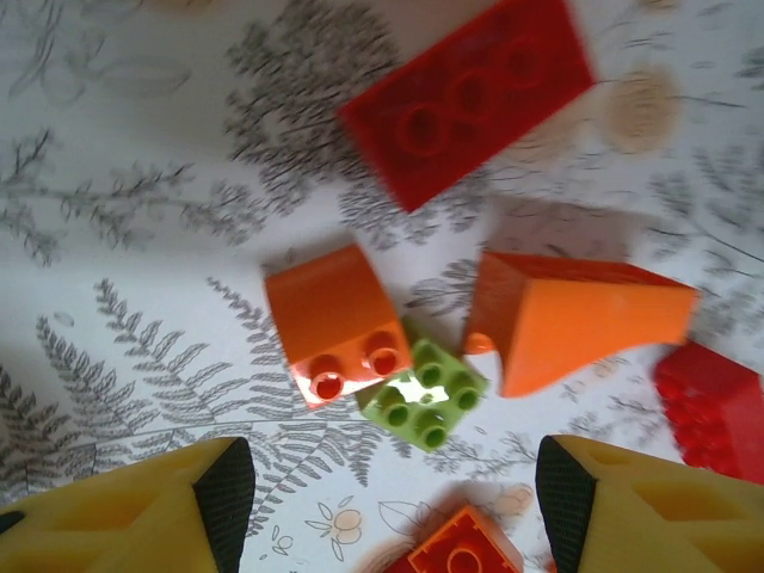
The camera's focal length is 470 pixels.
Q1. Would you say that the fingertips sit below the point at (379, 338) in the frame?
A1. yes

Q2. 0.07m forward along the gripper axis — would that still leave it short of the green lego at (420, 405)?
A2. no

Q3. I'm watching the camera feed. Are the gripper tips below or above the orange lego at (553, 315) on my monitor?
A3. below

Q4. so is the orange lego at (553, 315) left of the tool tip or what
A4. no

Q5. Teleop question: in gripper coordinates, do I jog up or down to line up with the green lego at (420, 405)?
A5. down

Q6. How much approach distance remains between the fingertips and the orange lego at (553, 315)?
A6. 0.049m

